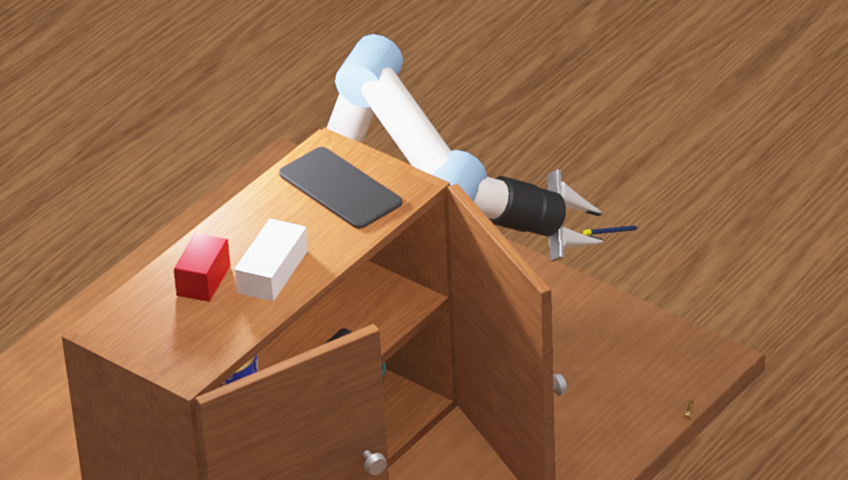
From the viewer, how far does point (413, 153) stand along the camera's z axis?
4.323 m

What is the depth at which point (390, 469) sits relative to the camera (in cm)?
434.3

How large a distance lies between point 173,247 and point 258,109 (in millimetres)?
2071

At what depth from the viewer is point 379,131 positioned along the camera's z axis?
6118mm

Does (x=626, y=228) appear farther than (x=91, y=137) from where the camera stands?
No

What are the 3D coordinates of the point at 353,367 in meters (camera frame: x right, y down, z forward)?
(-0.083, 0.150, 4.004)

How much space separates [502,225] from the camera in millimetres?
4343

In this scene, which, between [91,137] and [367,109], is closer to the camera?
[367,109]

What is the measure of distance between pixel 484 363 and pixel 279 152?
70.9 cm

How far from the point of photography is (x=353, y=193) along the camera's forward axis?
4184mm

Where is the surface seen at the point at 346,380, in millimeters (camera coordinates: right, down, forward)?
(-91, 166, 4010)

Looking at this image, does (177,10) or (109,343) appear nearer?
(109,343)

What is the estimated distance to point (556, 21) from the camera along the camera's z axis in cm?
636.2

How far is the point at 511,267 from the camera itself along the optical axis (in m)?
4.094

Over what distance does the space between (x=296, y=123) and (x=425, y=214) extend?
1922 mm

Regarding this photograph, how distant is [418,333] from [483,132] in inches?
68.82

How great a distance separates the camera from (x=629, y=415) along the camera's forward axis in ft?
14.451
